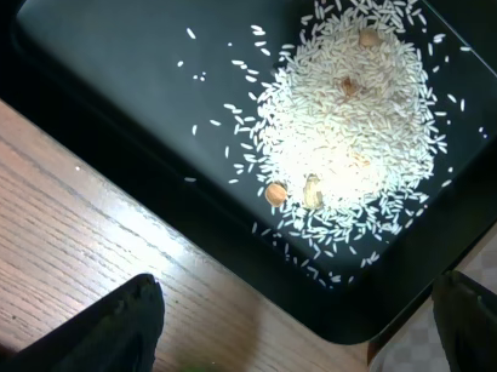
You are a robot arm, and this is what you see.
I need to move sideways to line up with the black tray located at column 23, row 44, and the move is 6 inches to the left.
Only counting the approach direction, the black tray located at column 23, row 44 is forward of the fingertip plane by 6 inches.
In this camera frame, the fingers aim at the black tray located at column 23, row 44 once they move up.
